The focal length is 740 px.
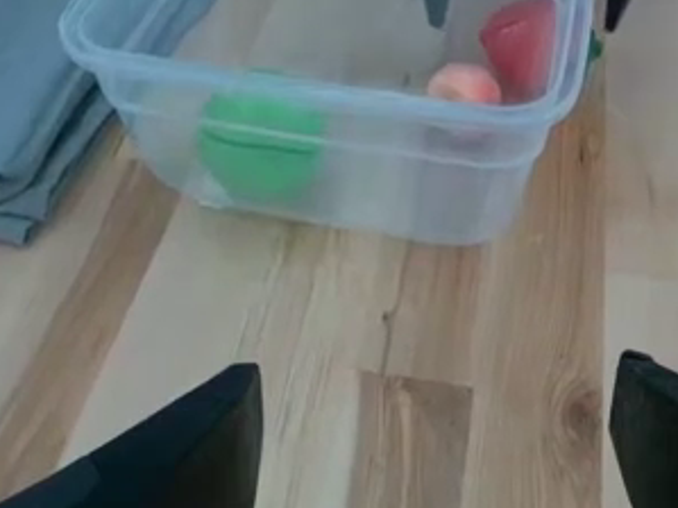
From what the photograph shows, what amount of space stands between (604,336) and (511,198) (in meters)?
0.06

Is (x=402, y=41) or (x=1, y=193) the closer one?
(x=1, y=193)

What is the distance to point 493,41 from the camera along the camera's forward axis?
1.039ft

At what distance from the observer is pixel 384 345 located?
0.27 meters

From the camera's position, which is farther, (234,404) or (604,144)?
(604,144)

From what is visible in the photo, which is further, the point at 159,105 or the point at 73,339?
the point at 73,339

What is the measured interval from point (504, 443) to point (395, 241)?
92 millimetres

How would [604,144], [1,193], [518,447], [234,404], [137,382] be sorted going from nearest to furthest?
[234,404] < [518,447] < [137,382] < [1,193] < [604,144]

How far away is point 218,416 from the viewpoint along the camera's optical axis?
3.38 inches

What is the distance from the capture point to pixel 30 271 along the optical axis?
11.61 inches

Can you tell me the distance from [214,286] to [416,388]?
8.8 centimetres

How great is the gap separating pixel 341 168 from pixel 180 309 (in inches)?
3.26

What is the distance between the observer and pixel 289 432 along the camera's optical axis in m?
0.25

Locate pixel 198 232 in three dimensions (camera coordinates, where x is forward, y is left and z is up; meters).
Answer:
(0.304, 0.057, 0.009)

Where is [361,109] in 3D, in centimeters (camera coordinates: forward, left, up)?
(22.2, -0.7, 4.3)

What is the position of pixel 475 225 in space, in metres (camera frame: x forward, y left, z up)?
(0.273, -0.051, 0.010)

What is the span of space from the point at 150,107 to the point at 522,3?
0.16 metres

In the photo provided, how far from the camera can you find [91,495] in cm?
6.7

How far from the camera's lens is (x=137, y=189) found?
0.32m

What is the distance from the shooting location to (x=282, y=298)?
11.08 inches

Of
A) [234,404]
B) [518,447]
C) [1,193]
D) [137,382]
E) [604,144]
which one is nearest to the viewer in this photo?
[234,404]

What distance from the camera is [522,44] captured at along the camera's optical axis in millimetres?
311

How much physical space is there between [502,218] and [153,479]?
0.22m
